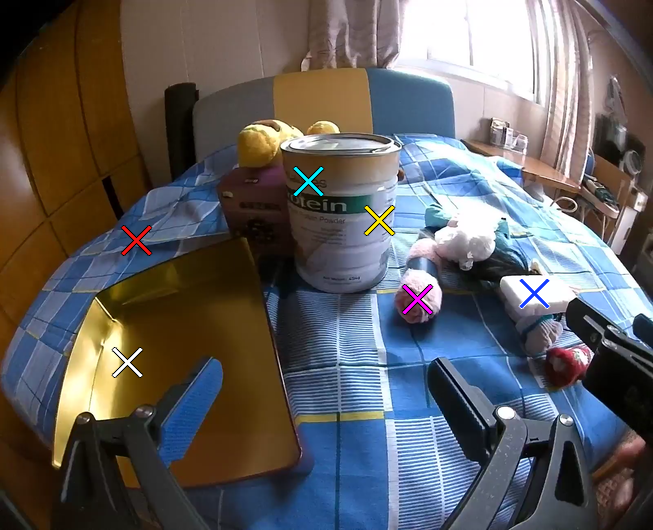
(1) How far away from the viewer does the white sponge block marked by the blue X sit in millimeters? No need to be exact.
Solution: 193 mm
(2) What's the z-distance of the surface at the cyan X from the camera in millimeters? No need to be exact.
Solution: 211 mm
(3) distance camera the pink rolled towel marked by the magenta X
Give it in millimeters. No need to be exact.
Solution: 230 mm
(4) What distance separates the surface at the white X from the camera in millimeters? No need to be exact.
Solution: 230 mm
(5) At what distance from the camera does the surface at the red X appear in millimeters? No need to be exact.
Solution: 459 mm
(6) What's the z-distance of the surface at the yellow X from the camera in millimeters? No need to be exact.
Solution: 238 mm
